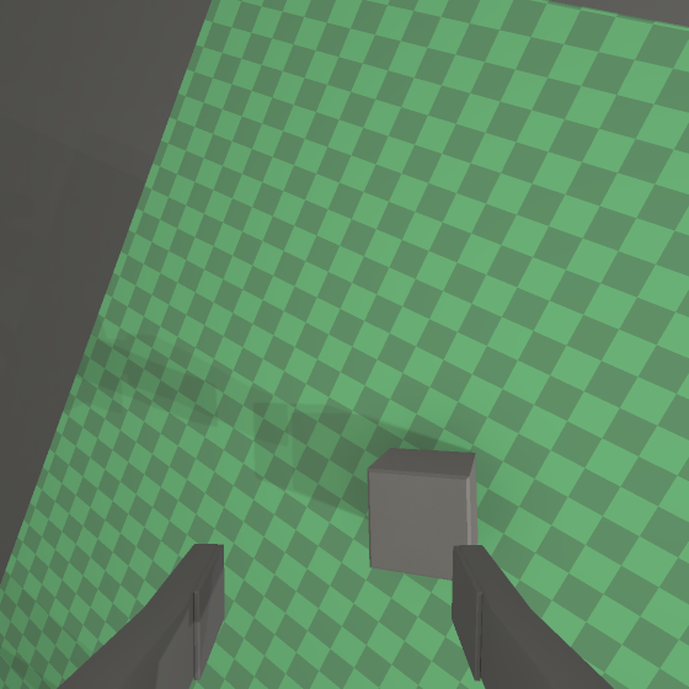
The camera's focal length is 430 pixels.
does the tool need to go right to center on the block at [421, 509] Yes.
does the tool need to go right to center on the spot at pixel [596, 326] Yes.
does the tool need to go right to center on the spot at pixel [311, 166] No.
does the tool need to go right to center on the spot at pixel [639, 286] Yes.
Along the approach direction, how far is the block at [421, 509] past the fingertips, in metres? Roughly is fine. 0.04 metres along the approach axis.
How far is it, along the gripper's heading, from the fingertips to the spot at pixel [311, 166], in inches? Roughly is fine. 4 inches ahead.
